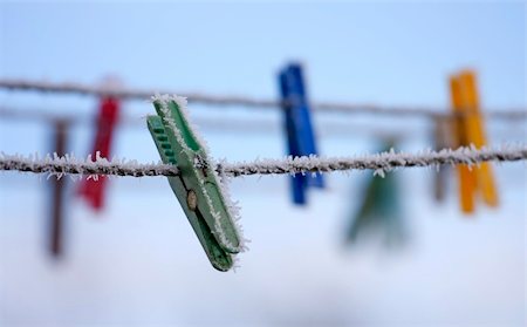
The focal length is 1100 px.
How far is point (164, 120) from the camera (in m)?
0.398
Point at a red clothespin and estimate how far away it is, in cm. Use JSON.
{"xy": [102, 149], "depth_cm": 65.3}
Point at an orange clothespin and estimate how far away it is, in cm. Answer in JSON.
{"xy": [471, 137], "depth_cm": 63.8}
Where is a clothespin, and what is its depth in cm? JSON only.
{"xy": [196, 182], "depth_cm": 40.0}
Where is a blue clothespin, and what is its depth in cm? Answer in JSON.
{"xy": [298, 127], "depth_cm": 57.3}
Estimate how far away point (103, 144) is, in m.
0.657
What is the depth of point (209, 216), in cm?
39.9
